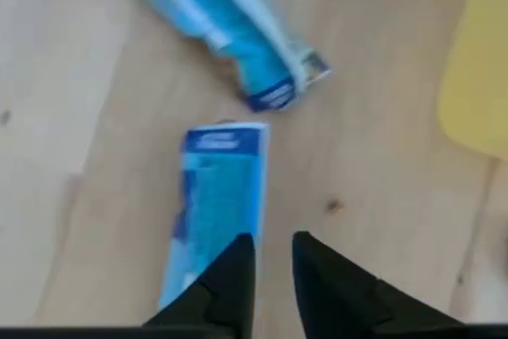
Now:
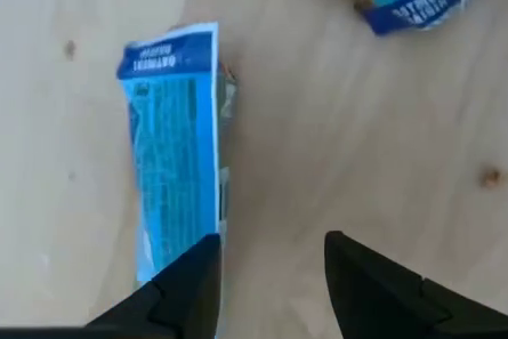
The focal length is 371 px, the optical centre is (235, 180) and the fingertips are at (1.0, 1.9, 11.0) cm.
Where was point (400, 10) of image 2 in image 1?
[264, 98]
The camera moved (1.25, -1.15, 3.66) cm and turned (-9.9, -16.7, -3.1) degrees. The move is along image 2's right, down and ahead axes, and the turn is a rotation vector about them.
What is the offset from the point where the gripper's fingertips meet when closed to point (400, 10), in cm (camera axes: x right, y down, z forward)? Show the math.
In image 1: (264, 98)
Lens distortion: small, but the shift is too small to rely on once the turn is undone
Estimated depth ≈ 10.2 cm
Right of the camera = (x - centre x) * depth / focal length = (400 - 235) * 10.2 / 371 = 4.5 cm
Down from the camera = (y - centre y) * depth / focal length = (10 - 180) * 10.2 / 371 = -4.7 cm
Offset = (right, down, depth) - fingertips = (4.5, -4.7, 10.2) - (1.0, 1.9, 11.0) = (3.5, -6.6, -0.8) cm
Between the fingers? no
